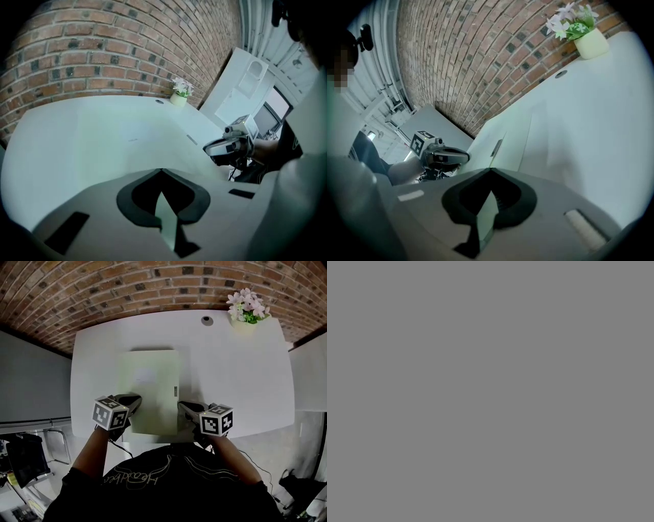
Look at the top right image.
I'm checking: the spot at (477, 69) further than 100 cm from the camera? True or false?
false
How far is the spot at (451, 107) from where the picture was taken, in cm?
82.7 cm
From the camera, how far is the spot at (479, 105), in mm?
643 mm
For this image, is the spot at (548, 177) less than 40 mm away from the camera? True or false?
false
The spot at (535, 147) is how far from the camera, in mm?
144 mm
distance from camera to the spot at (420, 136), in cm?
17.8 cm
